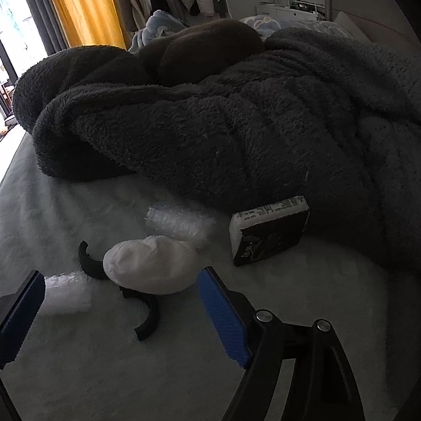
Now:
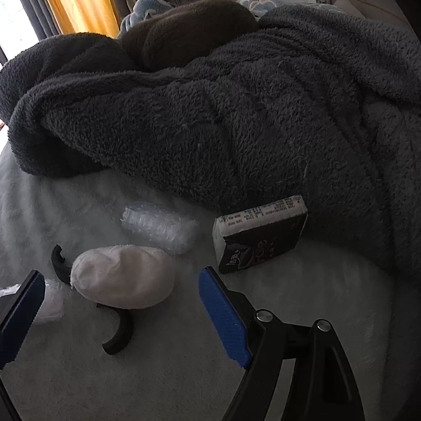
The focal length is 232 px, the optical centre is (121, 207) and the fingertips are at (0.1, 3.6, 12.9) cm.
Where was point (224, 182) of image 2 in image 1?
[238, 185]
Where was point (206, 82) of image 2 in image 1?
[220, 98]
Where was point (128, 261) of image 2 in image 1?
[163, 248]
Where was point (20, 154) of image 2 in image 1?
[43, 156]
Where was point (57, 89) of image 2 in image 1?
[89, 96]
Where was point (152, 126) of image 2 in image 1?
[176, 134]
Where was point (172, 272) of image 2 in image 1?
[198, 261]
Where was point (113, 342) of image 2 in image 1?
[144, 327]
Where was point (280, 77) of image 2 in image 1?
[285, 95]
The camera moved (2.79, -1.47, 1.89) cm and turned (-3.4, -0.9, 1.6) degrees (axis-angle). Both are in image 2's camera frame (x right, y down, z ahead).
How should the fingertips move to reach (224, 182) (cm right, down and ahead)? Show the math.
Match in image 1: (238, 185)
Lens distortion: too large to triangulate
Estimated depth ≈ 17.5 cm
Right of the camera ≈ 8.4 cm
Down from the camera ≈ -2.1 cm
Offset = (right, down, depth) - fingertips = (8.4, -2.1, 17.5) - (0.1, 3.6, 12.9) = (8.3, -5.7, 4.6) cm
Would closing now pinch that exact spot? no
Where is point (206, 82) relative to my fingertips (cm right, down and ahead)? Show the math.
Match in image 1: (220, 98)
Lens distortion: too large to triangulate
Estimated depth ≈ 19.2 cm
Right of the camera ≈ 8.3 cm
Down from the camera ≈ -12.3 cm
Offset = (right, down, depth) - fingertips = (8.3, -12.3, 19.2) - (0.1, 3.6, 12.9) = (8.2, -15.9, 6.3) cm
Would closing now pinch that exact spot? no
